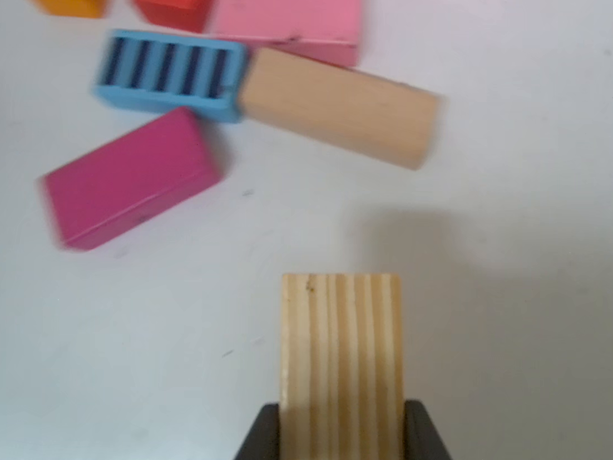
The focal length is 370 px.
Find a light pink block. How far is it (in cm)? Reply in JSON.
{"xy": [295, 16], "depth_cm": 15.4}
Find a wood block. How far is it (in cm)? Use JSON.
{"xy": [343, 376], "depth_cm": 8.3}
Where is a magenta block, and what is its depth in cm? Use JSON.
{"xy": [154, 167], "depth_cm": 13.9}
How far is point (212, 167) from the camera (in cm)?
14.5
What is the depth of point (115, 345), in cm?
13.7
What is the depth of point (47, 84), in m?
0.162
